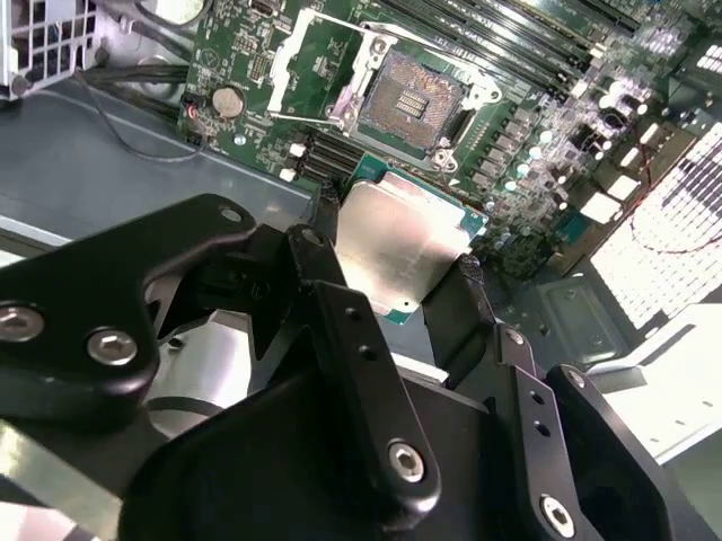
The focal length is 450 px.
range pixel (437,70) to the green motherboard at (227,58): 136 millimetres.
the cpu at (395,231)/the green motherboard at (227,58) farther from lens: The green motherboard.
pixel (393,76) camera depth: 287 millimetres.
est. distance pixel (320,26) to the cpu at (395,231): 192 millimetres.
